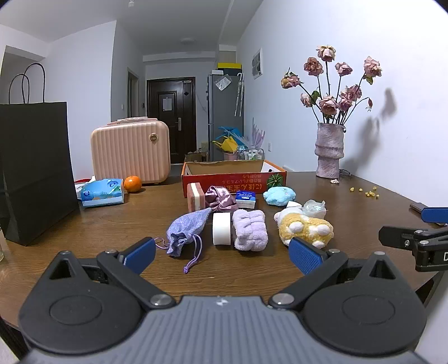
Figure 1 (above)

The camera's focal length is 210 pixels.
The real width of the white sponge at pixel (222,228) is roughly 3.2 centimetres.
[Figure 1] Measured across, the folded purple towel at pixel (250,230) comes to 5.4 centimetres.
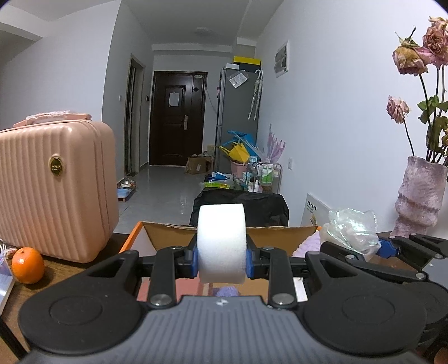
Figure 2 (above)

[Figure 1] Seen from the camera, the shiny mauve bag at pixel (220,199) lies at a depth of 48.5 centimetres.
